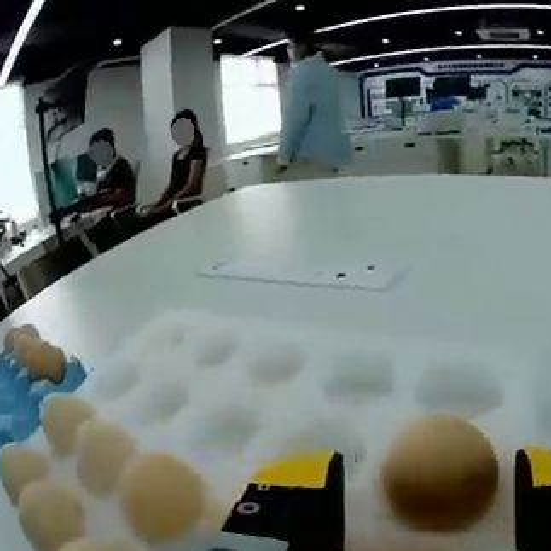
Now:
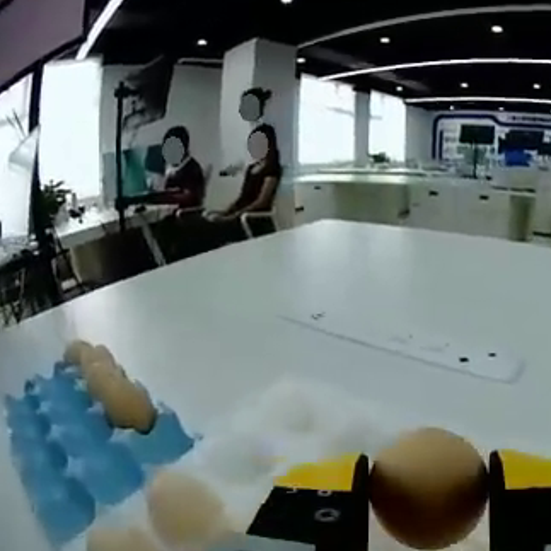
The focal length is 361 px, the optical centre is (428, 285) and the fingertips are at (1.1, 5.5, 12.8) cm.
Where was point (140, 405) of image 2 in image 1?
[54, 360]
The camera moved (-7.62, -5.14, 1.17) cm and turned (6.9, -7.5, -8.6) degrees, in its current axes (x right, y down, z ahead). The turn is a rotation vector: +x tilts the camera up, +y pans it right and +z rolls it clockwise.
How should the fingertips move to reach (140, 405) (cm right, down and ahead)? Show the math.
In image 1: (54, 360)
Lens distortion: too large to triangulate
Depth: about 19.2 cm
Right of the camera: about -21.3 cm
Down from the camera: about 8.9 cm
Offset = (right, down, depth) - fingertips = (-21.3, 8.9, 19.2) - (1.1, 5.5, 12.8) = (-22.4, 3.4, 6.4) cm
Between the fingers? no
